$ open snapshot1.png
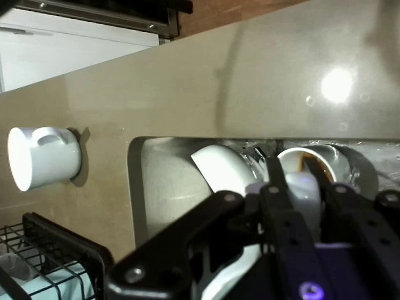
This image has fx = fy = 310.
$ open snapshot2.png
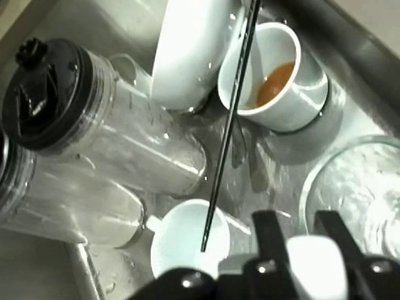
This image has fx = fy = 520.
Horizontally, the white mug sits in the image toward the right.
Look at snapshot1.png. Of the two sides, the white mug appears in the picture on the left.
